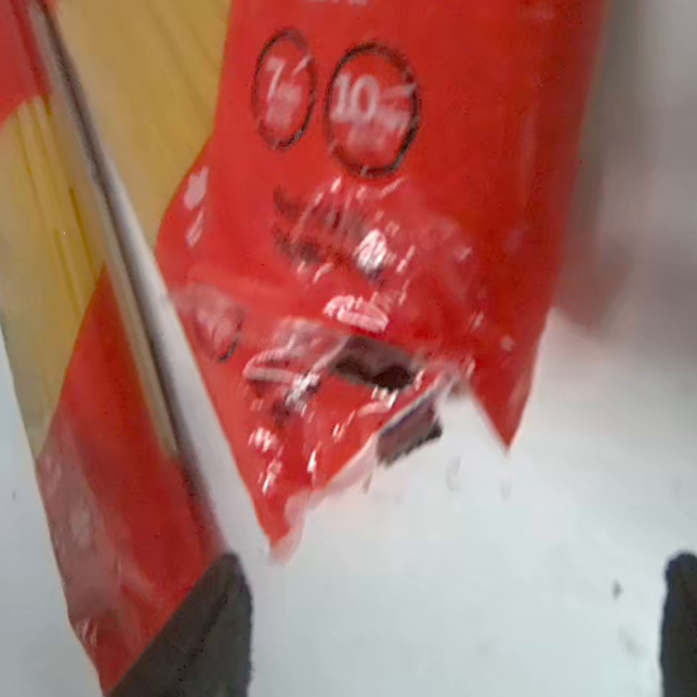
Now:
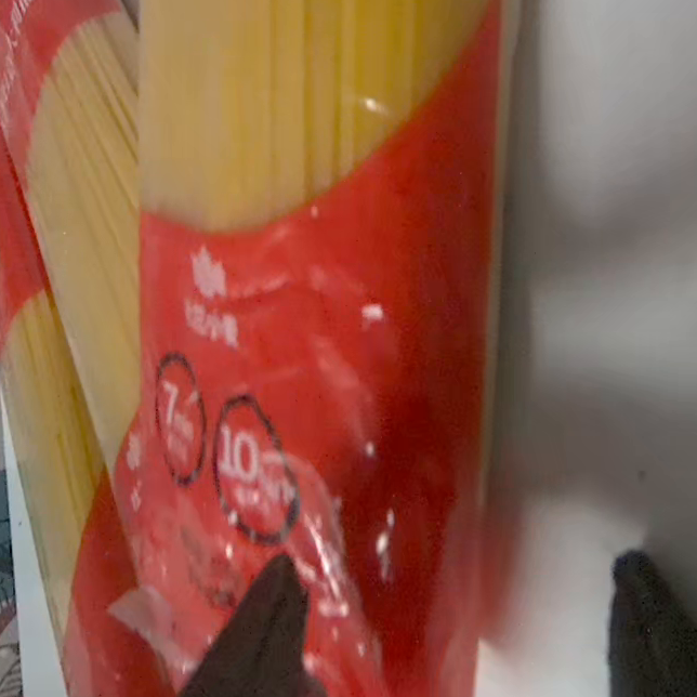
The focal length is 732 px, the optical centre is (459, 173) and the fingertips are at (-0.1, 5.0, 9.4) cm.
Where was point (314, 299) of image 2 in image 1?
out of view
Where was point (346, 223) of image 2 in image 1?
out of view
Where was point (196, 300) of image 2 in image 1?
out of view
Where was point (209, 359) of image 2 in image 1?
[328, 22]
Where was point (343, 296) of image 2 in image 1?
out of view
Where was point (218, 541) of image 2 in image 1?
[322, 187]
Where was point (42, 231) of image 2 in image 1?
[64, 20]
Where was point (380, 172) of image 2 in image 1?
out of view
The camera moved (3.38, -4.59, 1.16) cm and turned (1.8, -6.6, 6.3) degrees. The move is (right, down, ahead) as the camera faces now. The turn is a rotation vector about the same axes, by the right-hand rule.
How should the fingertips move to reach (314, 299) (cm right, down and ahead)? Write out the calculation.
Same point in image 1: out of view, so can't triangulate
Estimated depth ~ 9.9 cm
Right of the camera = (x - centre x) * depth / focal length = (314 - 459) * 9.9 / 732 = -2.0 cm
Down from the camera = (y - centre y) * depth / focal length = (299 - 173) * 9.9 / 732 = 1.7 cm
From the fingertips = (right, down, depth) - fingertips = (-2.0, 1.7, 9.9) - (-0.1, 5.0, 9.4) = (-1.9, -3.3, 0.5) cm
If I closed now, would that point be between the fingertips? no
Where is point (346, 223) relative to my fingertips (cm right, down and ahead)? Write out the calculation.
Same point in image 1: out of view, so can't triangulate
Estimated depth ~ 9.7 cm
Right of the camera = (x - centre x) * depth / focal length = (346 - 459) * 9.7 / 732 = -1.5 cm
Down from the camera = (y - centre y) * depth / focal length = (223 - 173) * 9.7 / 732 = 0.7 cm
From the fingertips = (right, down, depth) - fingertips = (-1.5, 0.7, 9.7) - (-0.1, 5.0, 9.4) = (-1.4, -4.3, 0.3) cm
If I closed now, would that point be between the fingertips? no
